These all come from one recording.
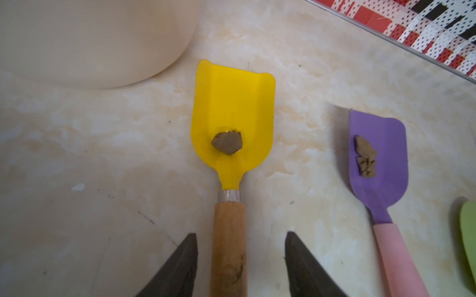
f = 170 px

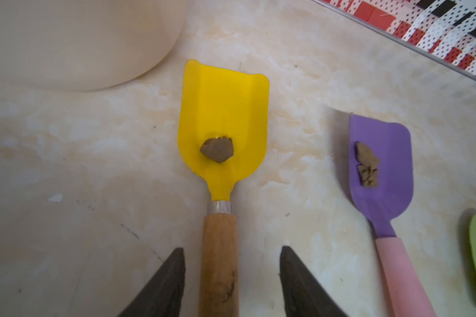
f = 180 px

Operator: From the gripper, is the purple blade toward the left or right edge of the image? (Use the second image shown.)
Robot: Right.
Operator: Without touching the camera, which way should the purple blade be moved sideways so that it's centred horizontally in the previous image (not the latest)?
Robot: Left.
